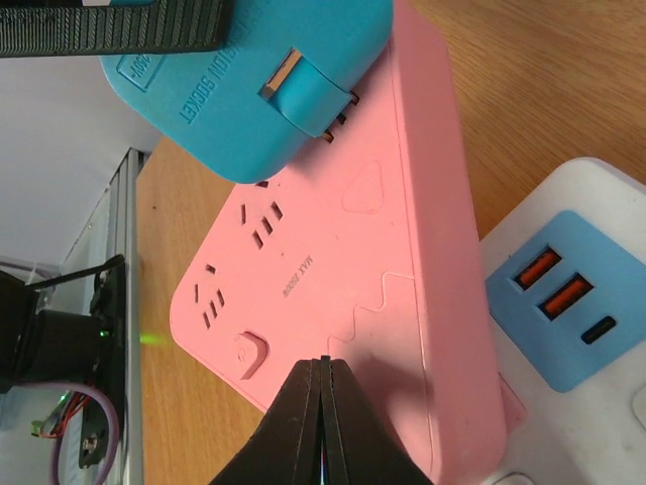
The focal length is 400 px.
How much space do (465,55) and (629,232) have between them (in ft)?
0.400

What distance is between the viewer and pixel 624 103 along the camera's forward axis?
0.417 ft

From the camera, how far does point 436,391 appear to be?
81 millimetres

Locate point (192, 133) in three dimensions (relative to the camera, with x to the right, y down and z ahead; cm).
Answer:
(-3.3, -2.7, 10.3)

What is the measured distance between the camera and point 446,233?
9.5 cm

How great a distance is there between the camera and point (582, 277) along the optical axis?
0.095 m

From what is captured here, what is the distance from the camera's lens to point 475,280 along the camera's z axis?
9.7 cm

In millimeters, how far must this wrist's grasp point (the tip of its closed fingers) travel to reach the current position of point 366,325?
17

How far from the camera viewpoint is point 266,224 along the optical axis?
0.465 ft

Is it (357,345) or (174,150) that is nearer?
(357,345)

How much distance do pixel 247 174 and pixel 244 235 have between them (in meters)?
0.046

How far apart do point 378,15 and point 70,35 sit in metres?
0.068

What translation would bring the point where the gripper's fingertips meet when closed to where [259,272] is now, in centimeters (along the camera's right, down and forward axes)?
(-2.1, -2.3, 4.2)

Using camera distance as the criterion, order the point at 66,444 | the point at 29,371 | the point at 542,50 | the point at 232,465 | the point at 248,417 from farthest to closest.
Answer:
the point at 66,444 > the point at 29,371 > the point at 248,417 > the point at 542,50 > the point at 232,465

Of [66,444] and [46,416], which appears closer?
[46,416]

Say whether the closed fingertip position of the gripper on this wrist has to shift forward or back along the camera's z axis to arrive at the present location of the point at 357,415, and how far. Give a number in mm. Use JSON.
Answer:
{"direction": "back", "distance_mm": 31}

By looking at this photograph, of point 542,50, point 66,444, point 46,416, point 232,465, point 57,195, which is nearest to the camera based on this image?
point 232,465

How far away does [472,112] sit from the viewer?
0.553ft

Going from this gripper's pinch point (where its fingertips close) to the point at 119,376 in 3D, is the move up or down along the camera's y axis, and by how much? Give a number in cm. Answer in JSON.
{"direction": "down", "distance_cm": 8.8}

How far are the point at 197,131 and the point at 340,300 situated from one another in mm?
58

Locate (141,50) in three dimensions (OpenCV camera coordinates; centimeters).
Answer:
(-4.0, -4.3, 8.9)

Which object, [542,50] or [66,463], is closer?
[542,50]

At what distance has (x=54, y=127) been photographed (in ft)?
1.745

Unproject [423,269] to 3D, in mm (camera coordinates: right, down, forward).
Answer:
(23, 7, 88)

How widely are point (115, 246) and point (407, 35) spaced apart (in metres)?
0.483

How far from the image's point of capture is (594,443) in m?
0.085

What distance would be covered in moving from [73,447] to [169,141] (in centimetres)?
33.5
